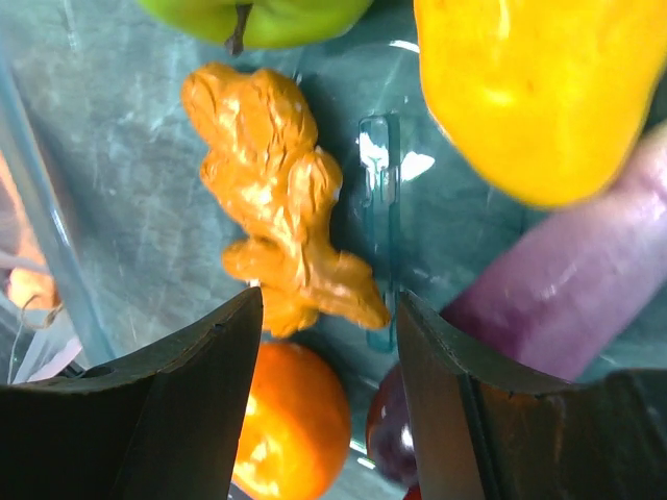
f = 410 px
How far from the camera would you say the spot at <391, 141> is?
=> Estimated at 16 cm.
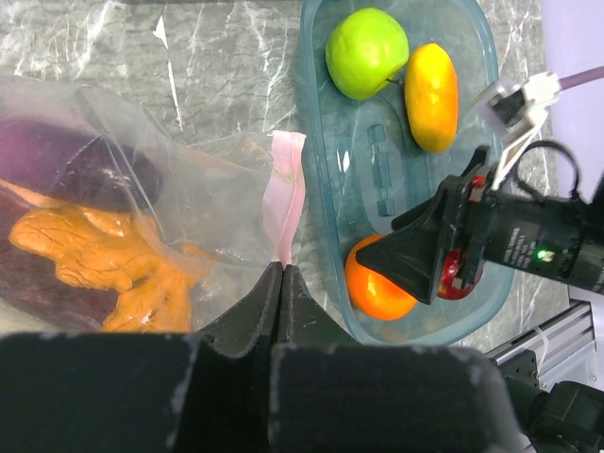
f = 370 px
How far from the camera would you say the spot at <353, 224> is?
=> Estimated at 41 cm.
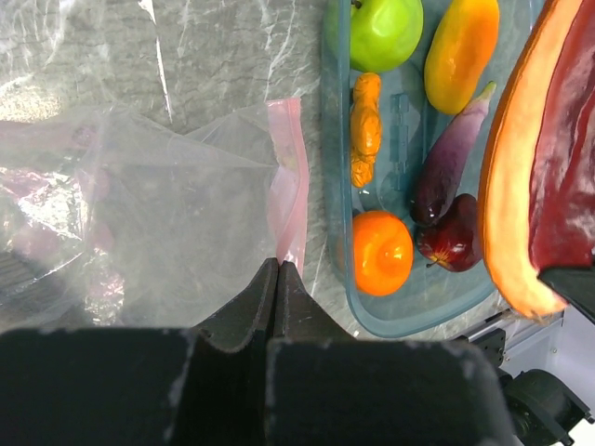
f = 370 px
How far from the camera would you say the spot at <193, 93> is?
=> Estimated at 29 cm.
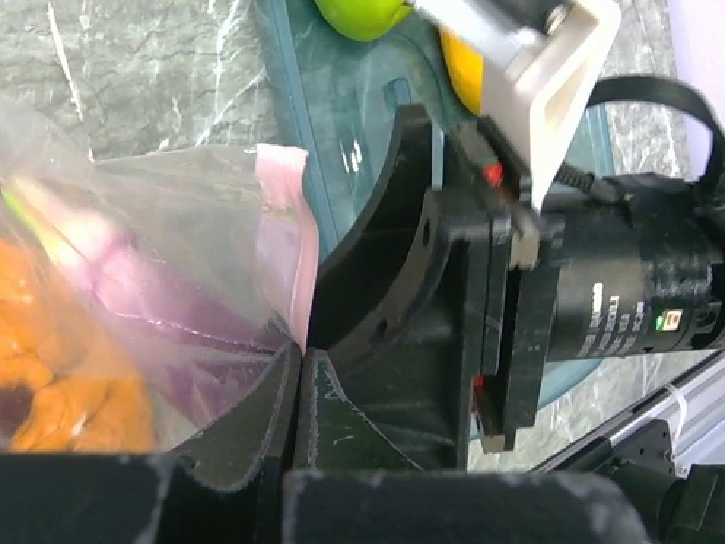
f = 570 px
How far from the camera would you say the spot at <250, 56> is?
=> Estimated at 36 cm.
